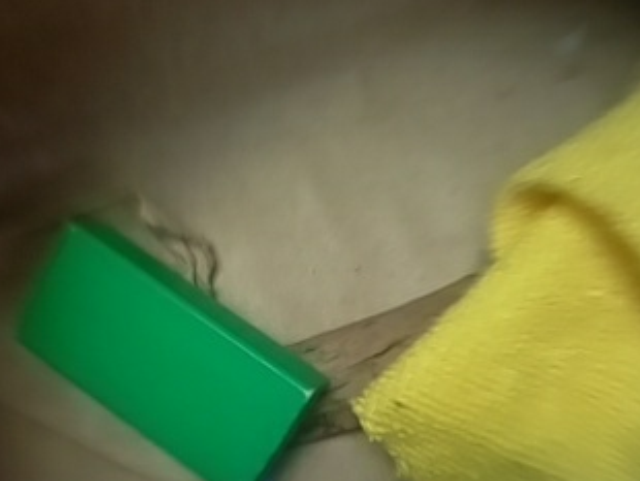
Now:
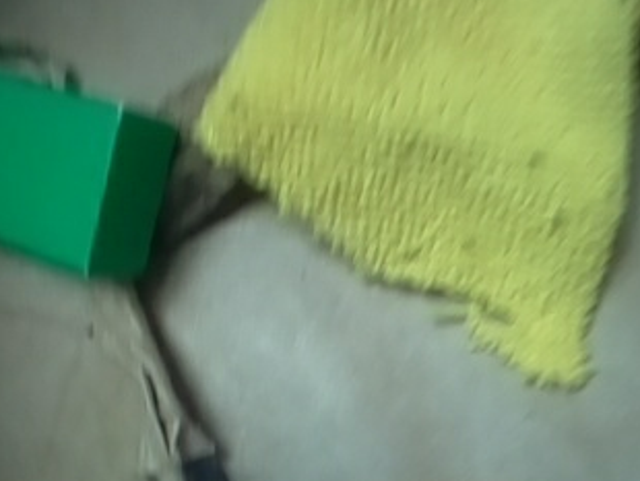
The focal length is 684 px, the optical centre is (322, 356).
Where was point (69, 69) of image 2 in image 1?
[211, 251]
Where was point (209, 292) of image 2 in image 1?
out of view
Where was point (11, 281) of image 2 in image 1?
[124, 438]
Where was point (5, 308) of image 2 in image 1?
[114, 460]
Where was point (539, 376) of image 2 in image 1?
out of view
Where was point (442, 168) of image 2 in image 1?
out of view
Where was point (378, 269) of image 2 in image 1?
out of view
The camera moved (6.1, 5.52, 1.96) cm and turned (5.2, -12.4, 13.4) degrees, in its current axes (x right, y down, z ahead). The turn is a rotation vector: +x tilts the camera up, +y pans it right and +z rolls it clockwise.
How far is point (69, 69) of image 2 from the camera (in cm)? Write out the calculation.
Match in image 1: (211, 251)
Lens distortion: too large to triangulate
Estimated depth ≈ 14.6 cm
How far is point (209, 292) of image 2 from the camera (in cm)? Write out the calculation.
Match in image 1: out of view, so can't triangulate
Estimated depth ≈ 13.4 cm
